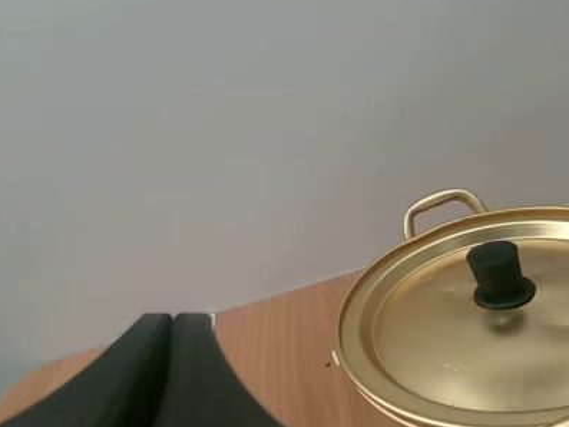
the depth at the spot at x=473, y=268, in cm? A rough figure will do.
roughly 27 centimeters

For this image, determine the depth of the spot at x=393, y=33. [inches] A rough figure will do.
roughly 16 inches

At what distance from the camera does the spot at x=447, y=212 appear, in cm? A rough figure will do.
roughly 48 centimeters

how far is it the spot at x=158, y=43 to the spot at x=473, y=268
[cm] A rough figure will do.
roughly 28 centimeters

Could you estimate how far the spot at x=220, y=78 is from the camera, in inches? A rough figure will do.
roughly 17 inches

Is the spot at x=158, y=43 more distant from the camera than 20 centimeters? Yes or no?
yes

